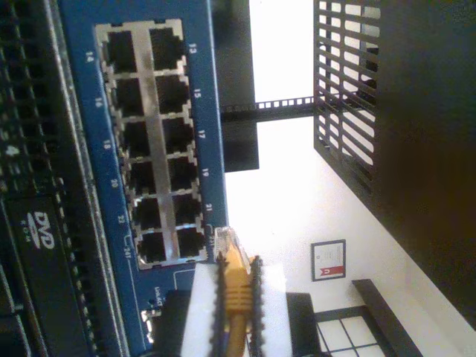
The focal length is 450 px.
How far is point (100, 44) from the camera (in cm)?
13.8
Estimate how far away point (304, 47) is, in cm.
270.8
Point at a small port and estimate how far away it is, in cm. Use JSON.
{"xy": [172, 91], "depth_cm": 14.8}
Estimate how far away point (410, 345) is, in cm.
307.6
